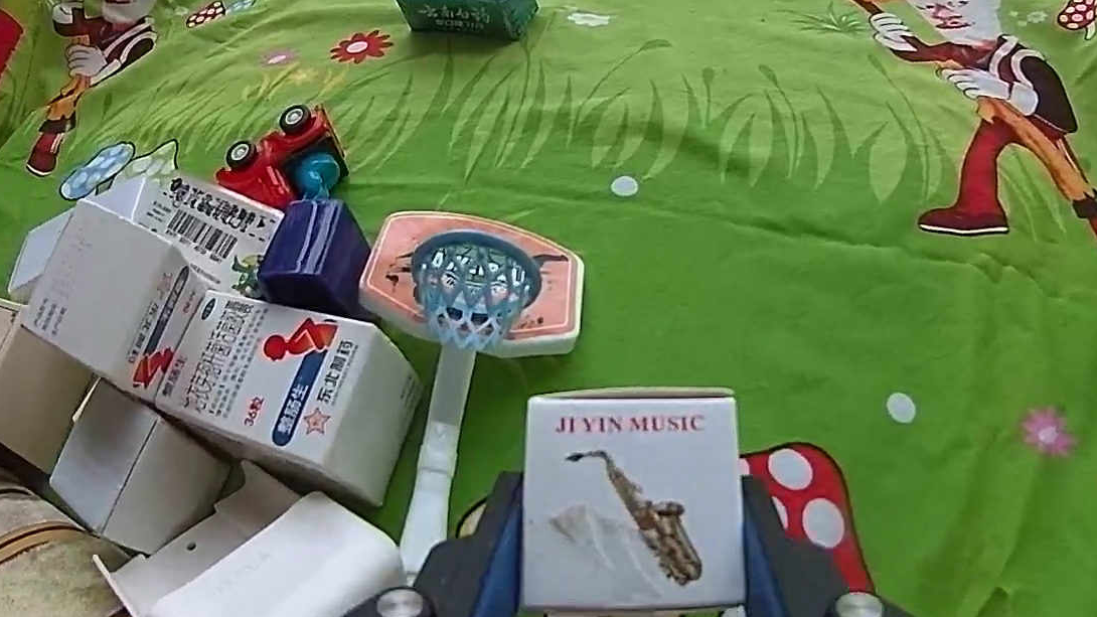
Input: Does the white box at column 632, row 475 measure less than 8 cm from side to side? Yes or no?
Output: yes
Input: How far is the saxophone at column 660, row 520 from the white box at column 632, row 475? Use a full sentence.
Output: The distance from the saxophone at column 660, row 520 to the white box at column 632, row 475 is 1.0 cm.
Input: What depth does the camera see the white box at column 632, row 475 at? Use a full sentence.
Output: From the viewpoint of this photo, the white box at column 632, row 475 is 10.9 cm away.
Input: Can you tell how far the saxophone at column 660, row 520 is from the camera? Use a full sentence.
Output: In this image, the depth of the saxophone at column 660, row 520 is roughly 10.5 cm.
